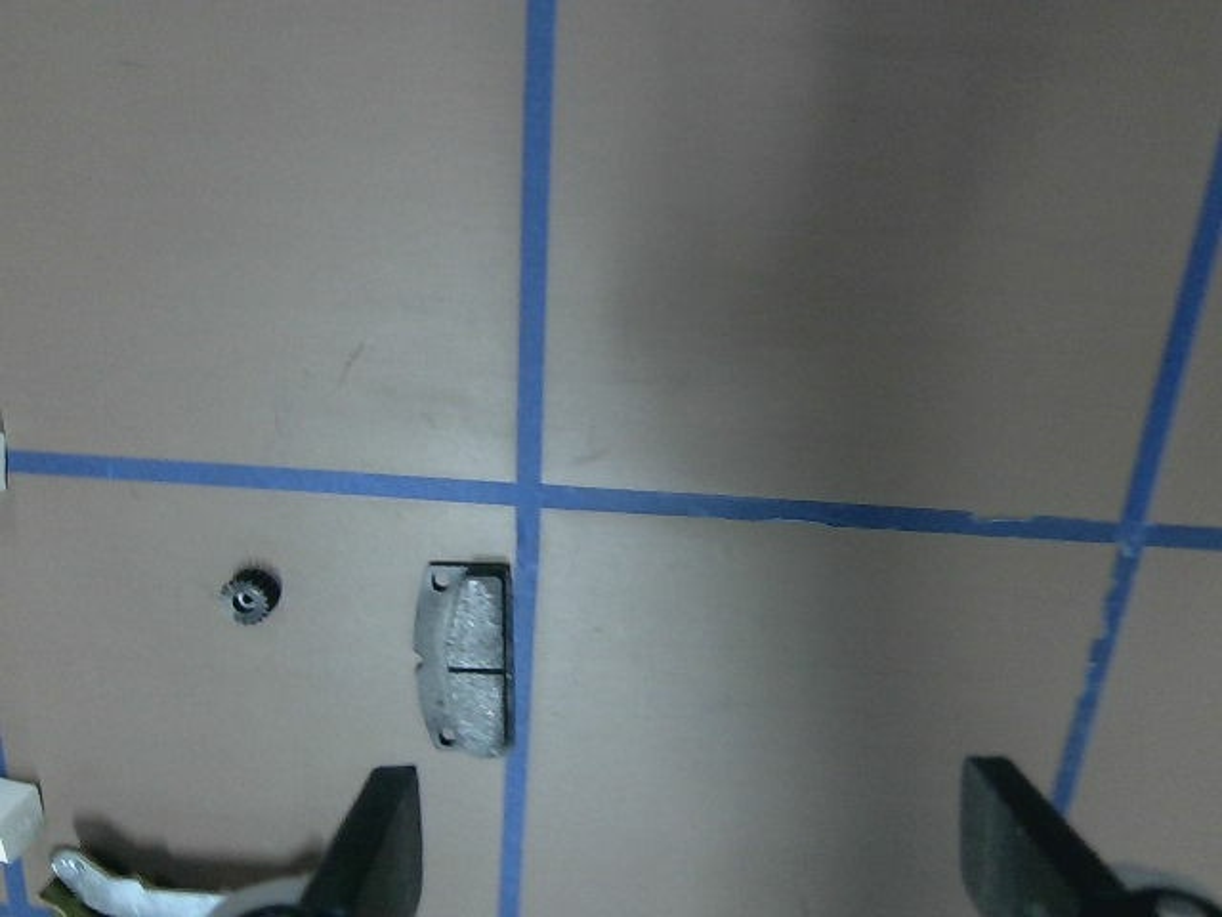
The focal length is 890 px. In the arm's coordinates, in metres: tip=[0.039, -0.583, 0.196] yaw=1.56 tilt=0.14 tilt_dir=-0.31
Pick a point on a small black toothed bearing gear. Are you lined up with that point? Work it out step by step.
Small black toothed bearing gear: at (252, 593)
Where the gripper would land: (670, 484)
Gap right in the image: about -0.171 m
Gap up in the image: about -0.041 m
Image right, in the arm's axes = (cos(yaw), sin(yaw)) = (cos(1.56), sin(1.56)) = (0.011, 1.000)
Image up, in the arm's axes = (-sin(yaw), cos(yaw)) = (-1.000, 0.011)
Move = gap right * image right + gap up * image up = -0.171 * (0.011, 1.000) + (-0.041) * (-1.000, 0.011) = (0.039, -0.171) m
Goal = tip + move = (0.039, -0.583) + (0.039, -0.171) = (0.078, -0.754) m
Length of the move = sqrt(0.039^2 + (-0.171)^2) = 0.175 m
Lined up (within 0.02 m)? 0.175 >= 0.02, so no
